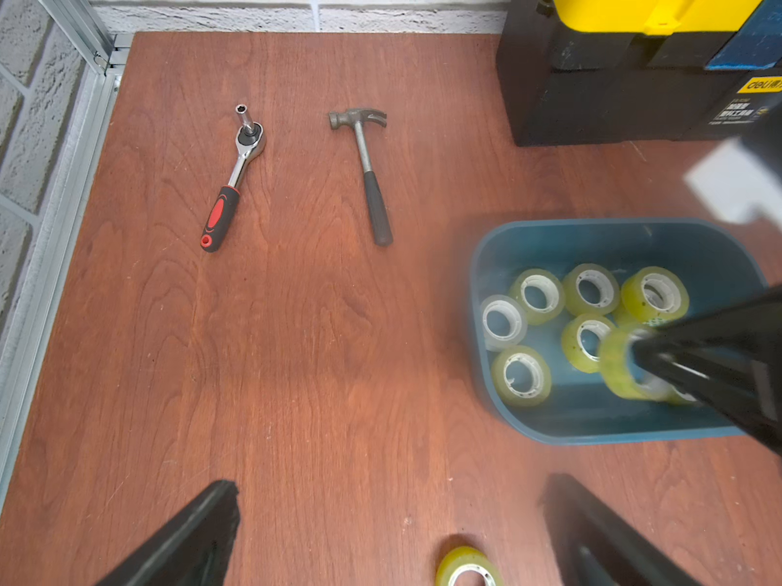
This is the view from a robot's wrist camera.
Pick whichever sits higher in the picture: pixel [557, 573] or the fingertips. the fingertips
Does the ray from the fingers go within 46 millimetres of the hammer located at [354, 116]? no
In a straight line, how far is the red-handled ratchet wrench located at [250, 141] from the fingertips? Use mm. ~380 millimetres
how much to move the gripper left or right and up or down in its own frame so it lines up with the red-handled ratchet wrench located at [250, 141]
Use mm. 160 millimetres left and 71 millimetres up
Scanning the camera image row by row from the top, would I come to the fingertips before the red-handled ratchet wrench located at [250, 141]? no
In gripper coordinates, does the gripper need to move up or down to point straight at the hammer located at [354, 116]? up
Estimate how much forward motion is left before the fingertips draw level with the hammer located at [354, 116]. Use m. ~0.367 metres
